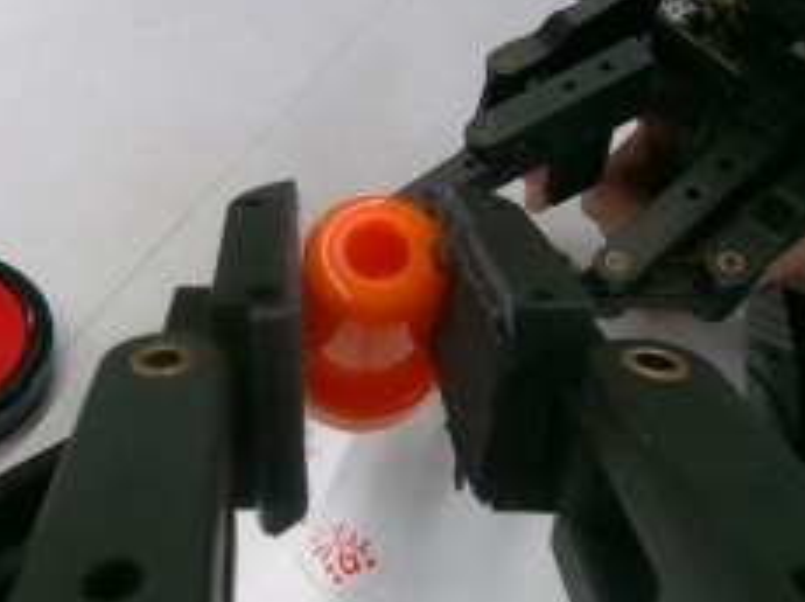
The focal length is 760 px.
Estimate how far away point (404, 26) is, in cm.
39.1
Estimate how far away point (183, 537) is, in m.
0.054
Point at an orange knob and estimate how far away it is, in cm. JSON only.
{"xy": [372, 278], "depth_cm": 10.2}
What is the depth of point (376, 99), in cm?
33.9
